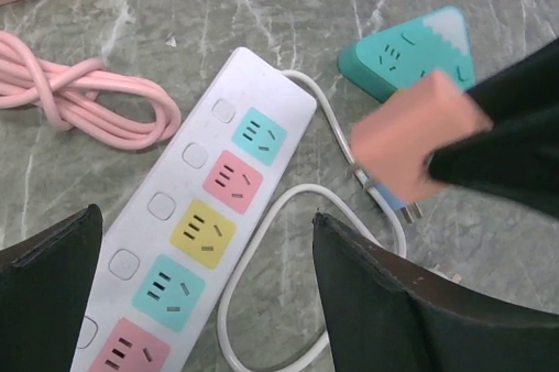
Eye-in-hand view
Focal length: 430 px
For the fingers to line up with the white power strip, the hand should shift 0.024 metres to the left.
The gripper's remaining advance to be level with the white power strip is 0.049 metres.
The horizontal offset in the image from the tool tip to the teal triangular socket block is 0.151 metres to the right.
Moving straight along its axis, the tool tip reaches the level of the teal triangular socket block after 0.238 metres.
